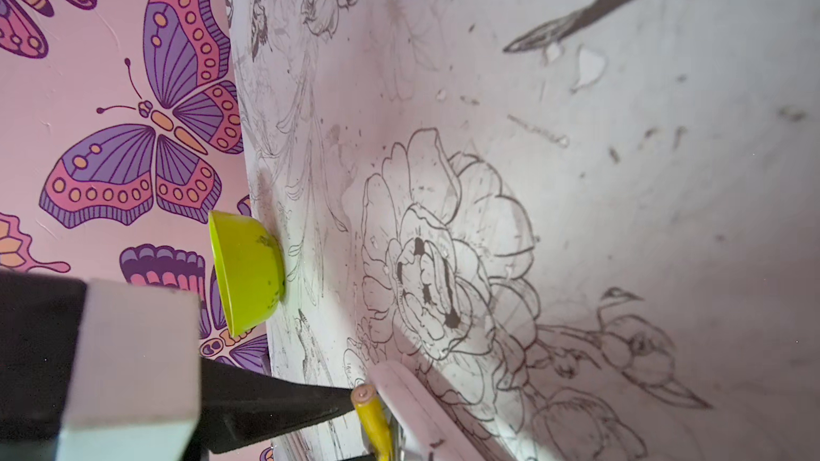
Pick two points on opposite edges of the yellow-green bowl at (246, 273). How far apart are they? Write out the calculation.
Real size: about 9.3 cm
Edges: (242, 215), (256, 325)
Size in pixels = sqrt((256 - 242)^2 + (325 - 215)^2) = 111 px
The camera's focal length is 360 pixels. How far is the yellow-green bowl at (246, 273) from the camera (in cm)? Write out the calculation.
Depth = focal length * real size / size in pixels = 360 * 9.3 / 111 = 30.2 cm
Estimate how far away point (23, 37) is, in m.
0.348
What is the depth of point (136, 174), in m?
0.424
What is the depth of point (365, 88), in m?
0.151
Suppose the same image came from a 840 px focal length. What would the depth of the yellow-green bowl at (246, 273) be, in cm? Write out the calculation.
Depth = focal length * real size / size in pixels = 840 * 9.3 / 111 = 70.4 cm
